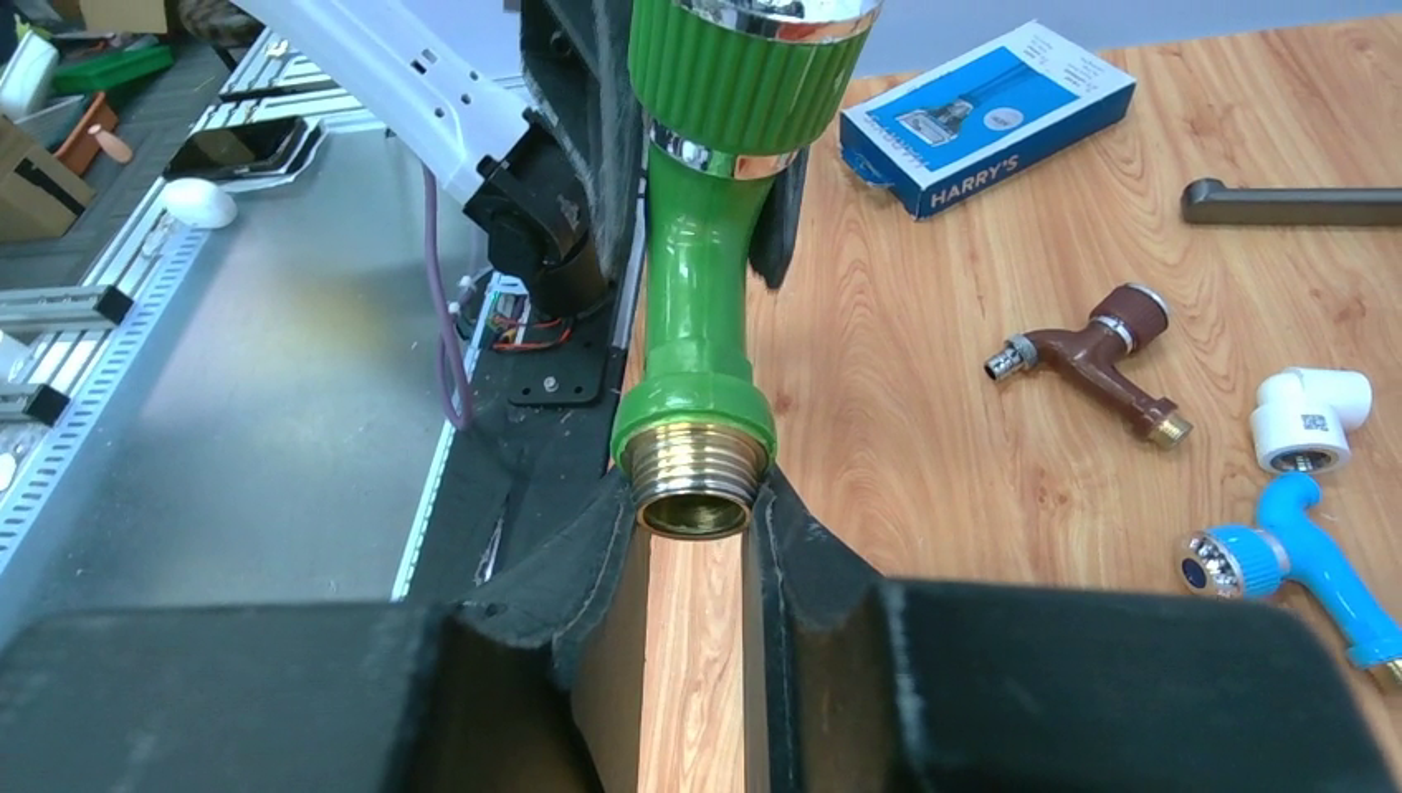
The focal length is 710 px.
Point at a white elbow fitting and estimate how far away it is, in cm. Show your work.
Pixel: (1316, 400)
Edges: (1311, 369), (1311, 471)
Size in the image = 471 - 369 = 102 px
Real size ≈ 5.5 cm
Distance = focal length * real size / size in the image = 710 * 5.5 / 102 = 38.3 cm
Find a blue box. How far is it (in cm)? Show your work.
Pixel: (966, 124)
Edges: (860, 175), (1103, 61)
Size in the image = sqrt((1103 - 860)^2 + (175 - 61)^2) = 268 px
Real size ≈ 20.7 cm
Distance = focal length * real size / size in the image = 710 * 20.7 / 268 = 54.8 cm
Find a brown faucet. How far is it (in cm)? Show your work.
Pixel: (1083, 354)
Edges: (1089, 393), (1133, 284)
Size in the image = sqrt((1133 - 1089)^2 + (393 - 284)^2) = 118 px
Real size ≈ 7.3 cm
Distance = focal length * real size / size in the image = 710 * 7.3 / 118 = 43.9 cm
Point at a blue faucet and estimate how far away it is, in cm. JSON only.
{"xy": [1244, 560], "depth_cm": 33.6}
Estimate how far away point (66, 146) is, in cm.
254.5
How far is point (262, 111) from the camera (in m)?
0.821
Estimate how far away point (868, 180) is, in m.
0.543
